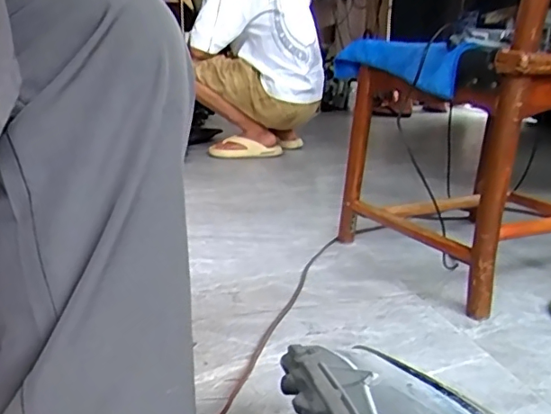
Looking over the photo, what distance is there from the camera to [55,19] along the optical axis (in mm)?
336

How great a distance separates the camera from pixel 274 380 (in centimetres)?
72.6

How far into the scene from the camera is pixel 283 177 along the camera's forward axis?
1.771 metres

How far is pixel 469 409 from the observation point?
13.97 inches

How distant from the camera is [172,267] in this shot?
389mm

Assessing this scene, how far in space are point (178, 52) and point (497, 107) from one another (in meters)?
0.594

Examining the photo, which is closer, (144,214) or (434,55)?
(144,214)

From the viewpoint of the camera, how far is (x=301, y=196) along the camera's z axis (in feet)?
5.106

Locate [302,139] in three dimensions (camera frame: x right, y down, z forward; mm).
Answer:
(111, -272, 2219)

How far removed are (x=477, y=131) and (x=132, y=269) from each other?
6.417ft

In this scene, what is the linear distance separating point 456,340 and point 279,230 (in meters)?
0.560

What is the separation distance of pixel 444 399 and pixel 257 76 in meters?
1.630

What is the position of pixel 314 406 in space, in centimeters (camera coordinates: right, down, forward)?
(3.1, 15.6, 42.9)

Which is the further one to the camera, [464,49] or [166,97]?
[464,49]

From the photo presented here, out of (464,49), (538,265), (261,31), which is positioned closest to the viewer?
(464,49)

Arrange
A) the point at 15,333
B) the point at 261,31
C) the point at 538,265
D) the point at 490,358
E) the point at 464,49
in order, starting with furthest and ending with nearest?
the point at 261,31
the point at 538,265
the point at 464,49
the point at 490,358
the point at 15,333

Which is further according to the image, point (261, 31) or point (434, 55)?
point (261, 31)

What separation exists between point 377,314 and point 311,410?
1.556ft

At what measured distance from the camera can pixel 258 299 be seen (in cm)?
93.9

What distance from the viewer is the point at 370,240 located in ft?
3.990

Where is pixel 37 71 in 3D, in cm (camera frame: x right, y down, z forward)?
(-14.6, -8.3, 33.5)

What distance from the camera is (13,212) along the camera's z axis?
33.7cm

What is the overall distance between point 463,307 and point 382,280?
0.518 ft
